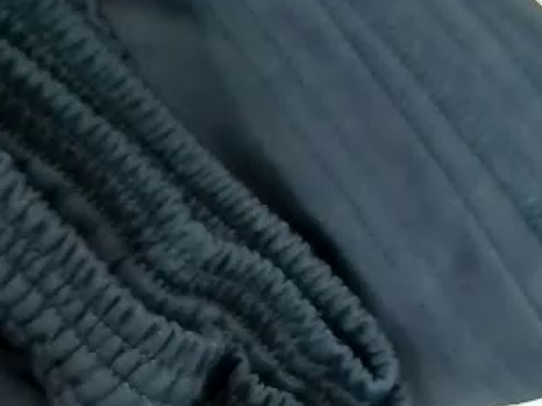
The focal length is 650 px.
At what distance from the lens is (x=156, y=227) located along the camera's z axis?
12.2cm

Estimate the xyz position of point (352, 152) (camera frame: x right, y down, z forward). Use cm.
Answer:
(1.7, -1.1, 13.5)

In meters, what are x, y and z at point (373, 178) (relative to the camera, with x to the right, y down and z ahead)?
(0.022, -0.005, 0.137)

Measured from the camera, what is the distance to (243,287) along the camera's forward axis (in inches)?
4.98

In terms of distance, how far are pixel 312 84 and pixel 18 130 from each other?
2.32 inches

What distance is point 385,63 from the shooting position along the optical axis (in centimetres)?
13.5

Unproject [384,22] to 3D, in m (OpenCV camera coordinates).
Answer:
(0.025, -0.039, 0.134)

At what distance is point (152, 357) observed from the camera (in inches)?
4.59

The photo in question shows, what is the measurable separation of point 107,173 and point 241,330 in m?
0.041

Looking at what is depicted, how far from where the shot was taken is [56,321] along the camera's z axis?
0.365 feet

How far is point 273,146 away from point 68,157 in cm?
4.1

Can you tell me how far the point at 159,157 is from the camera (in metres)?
0.124

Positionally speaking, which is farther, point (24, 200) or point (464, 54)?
point (464, 54)

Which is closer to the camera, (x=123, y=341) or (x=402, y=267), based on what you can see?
(x=123, y=341)

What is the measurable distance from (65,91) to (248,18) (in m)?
0.039

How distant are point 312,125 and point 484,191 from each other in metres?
0.042

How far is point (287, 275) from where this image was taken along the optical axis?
0.432 feet

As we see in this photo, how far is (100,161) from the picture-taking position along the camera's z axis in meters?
0.118

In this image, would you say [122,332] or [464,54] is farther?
[464,54]

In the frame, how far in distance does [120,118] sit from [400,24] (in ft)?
0.204

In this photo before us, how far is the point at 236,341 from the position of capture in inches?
4.99
